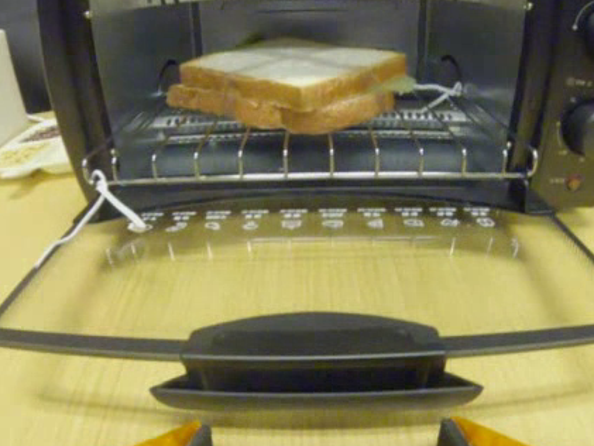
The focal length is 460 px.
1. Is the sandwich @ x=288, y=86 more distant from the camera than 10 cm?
yes
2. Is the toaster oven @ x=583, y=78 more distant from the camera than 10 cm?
yes
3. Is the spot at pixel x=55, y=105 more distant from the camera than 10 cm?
yes
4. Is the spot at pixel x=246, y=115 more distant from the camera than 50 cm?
no
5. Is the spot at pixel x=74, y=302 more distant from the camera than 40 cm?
no
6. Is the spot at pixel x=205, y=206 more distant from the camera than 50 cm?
no
